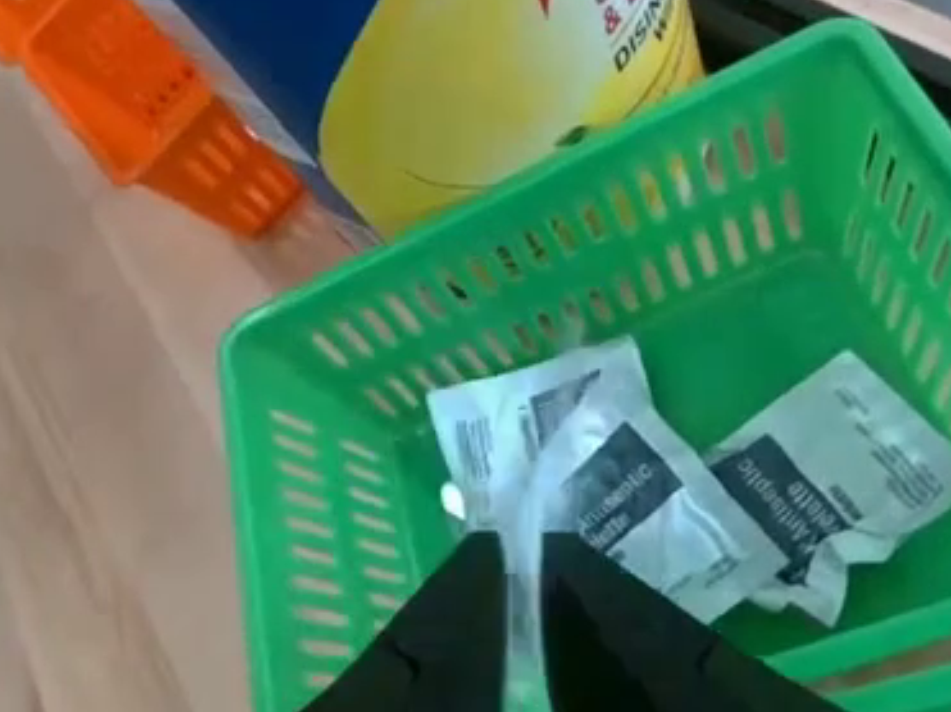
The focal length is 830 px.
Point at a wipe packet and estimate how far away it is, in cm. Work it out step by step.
Location: (842, 472)
Endpoints: (752, 421), (888, 557)
Apparent size = √((888 - 752)² + (557 - 421)²) = 192 px
Real size ≈ 3.9 cm
Distance from the camera = focal length · real size / apparent size = 830 · 3.9 / 192 = 16.9 cm
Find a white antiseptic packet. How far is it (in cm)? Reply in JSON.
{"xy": [496, 416], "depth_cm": 20.7}
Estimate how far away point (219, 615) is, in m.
0.237
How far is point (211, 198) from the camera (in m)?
0.267
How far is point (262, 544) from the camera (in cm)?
17.0
